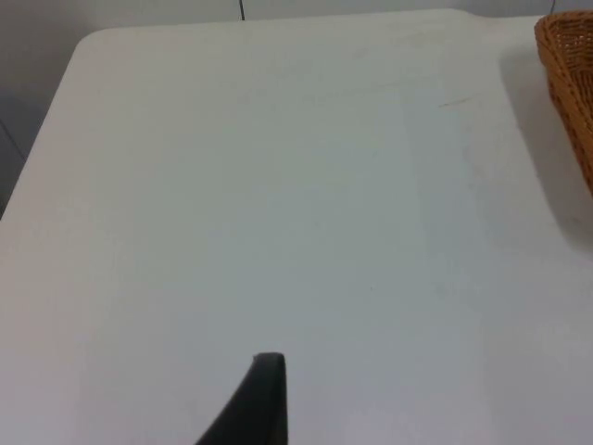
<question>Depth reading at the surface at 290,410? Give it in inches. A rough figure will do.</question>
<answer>16 inches, roughly.</answer>
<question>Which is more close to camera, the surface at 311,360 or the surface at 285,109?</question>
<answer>The surface at 311,360 is the nearer one.</answer>
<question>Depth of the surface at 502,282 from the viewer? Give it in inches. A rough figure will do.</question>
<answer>18 inches.</answer>
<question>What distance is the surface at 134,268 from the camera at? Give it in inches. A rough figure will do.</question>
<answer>I'd estimate 20 inches.</answer>
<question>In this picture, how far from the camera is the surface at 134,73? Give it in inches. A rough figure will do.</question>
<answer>Estimated at 27 inches.</answer>
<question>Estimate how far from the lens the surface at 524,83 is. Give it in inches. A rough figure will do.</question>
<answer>Somewhere near 25 inches.</answer>
